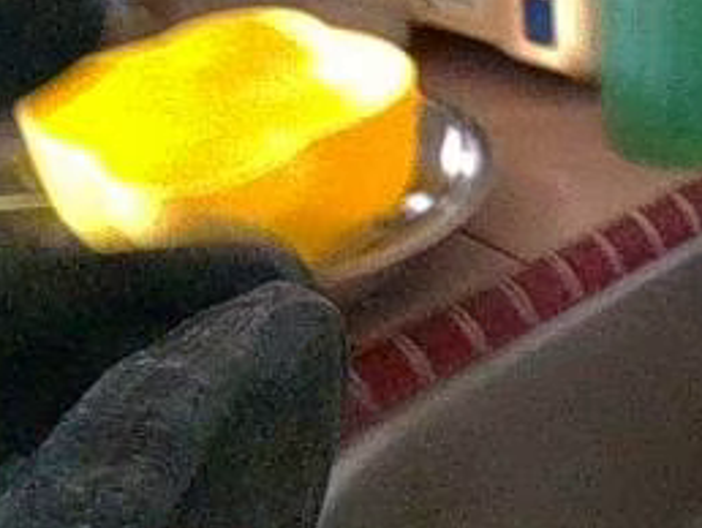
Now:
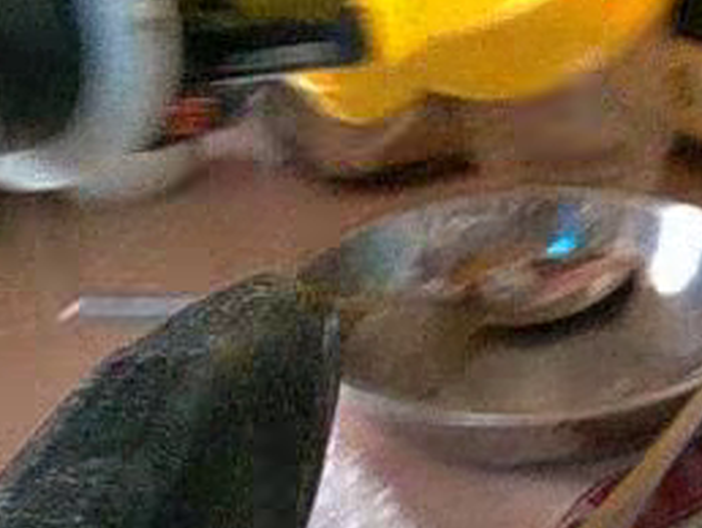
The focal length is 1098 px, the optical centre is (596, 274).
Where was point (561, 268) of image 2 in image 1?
hidden
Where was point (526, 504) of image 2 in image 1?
hidden
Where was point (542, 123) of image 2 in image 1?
hidden
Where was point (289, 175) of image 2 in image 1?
out of view
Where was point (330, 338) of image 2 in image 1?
on the gripper
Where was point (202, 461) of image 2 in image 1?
on the gripper
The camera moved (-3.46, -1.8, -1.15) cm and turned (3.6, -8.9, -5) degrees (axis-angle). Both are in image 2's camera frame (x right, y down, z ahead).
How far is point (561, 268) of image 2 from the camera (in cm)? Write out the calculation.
In image 1: hidden, so can't triangulate
Estimated depth ≈ 39.2 cm
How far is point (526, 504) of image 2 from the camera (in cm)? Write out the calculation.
In image 1: hidden, so can't triangulate
Estimated depth ≈ 29.6 cm
